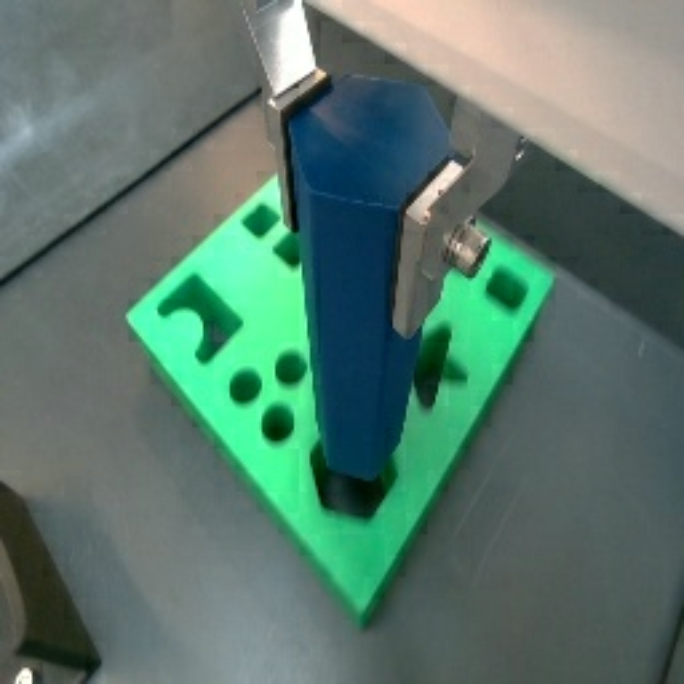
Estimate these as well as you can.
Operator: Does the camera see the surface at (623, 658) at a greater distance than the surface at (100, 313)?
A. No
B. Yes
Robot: A. No
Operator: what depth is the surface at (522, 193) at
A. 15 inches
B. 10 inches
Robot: A. 15 inches
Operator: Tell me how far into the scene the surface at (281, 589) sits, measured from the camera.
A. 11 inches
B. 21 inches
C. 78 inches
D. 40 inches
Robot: A. 11 inches
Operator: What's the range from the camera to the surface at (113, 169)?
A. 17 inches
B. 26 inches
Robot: A. 17 inches
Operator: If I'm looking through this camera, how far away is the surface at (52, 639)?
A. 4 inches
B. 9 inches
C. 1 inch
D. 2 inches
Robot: B. 9 inches
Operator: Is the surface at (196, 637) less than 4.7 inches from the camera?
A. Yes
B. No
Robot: B. No
